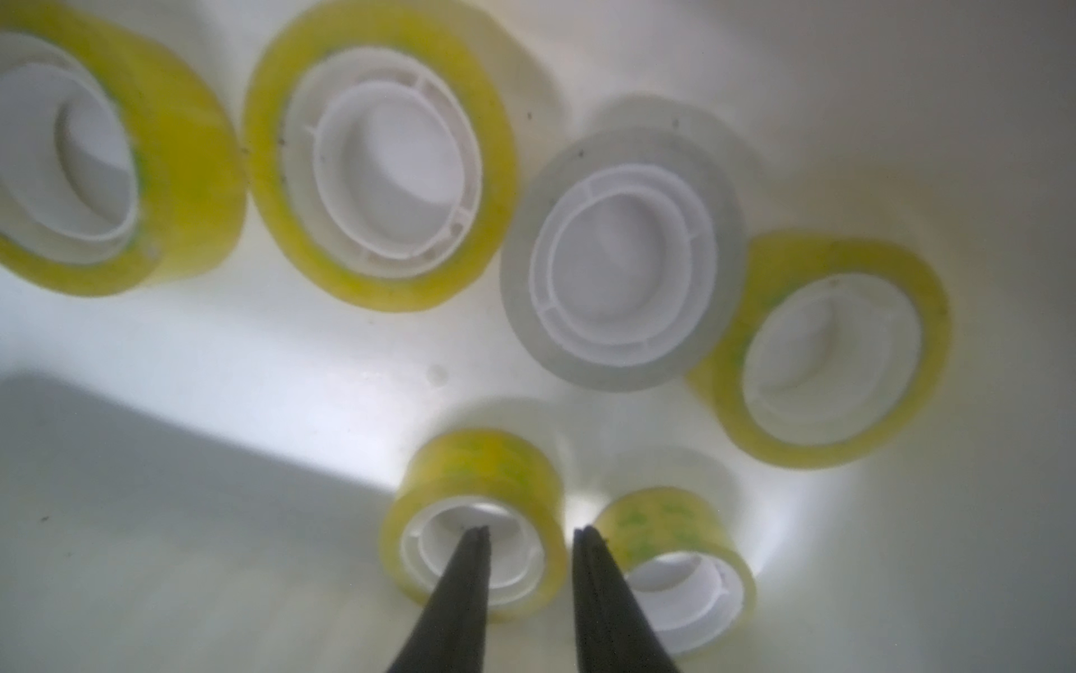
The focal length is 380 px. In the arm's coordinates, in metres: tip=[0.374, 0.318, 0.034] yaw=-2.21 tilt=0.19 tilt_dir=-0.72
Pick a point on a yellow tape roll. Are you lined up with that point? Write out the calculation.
Yellow tape roll: at (479, 478)
Going straight down, the gripper lands at: (532, 547)
Gap right in the picture ~ -0.012 m
Gap up in the picture ~ 0.018 m
Picture right, in the arm's axes = (cos(yaw), sin(yaw)) = (cos(-2.21), sin(-2.21)) = (-0.597, -0.803)
Picture up, in the arm's axes = (-sin(yaw), cos(yaw)) = (0.803, -0.597)
Move = gap right * picture right + gap up * picture up = -0.012 * (-0.597, -0.803) + 0.018 * (0.803, -0.597) = (0.022, -0.001) m
Target = tip + move = (0.374, 0.318) + (0.022, -0.001) = (0.396, 0.317) m
Length of the move = sqrt(0.022**2 + (-0.001)**2) = 0.022 m
Lined up (within 0.02 m)? 0.022 >= 0.02, so no
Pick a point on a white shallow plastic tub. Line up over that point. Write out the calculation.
White shallow plastic tub: at (222, 410)
Going straight down, the gripper lands at: (532, 547)
Gap right in the picture ~ -0.084 m
Gap up in the picture ~ 0.027 m
Picture right, in the arm's axes = (cos(yaw), sin(yaw)) = (cos(-2.21), sin(-2.21)) = (-0.597, -0.803)
Picture up, in the arm's axes = (-sin(yaw), cos(yaw)) = (0.803, -0.597)
Move = gap right * picture right + gap up * picture up = -0.084 * (-0.597, -0.803) + 0.027 * (0.803, -0.597) = (0.072, 0.051) m
Target = tip + move = (0.374, 0.318) + (0.072, 0.051) = (0.446, 0.369) m
Length of the move = sqrt(0.072**2 + 0.051**2) = 0.088 m
Already lined up (within 0.02 m)? 0.088 >= 0.02, so no
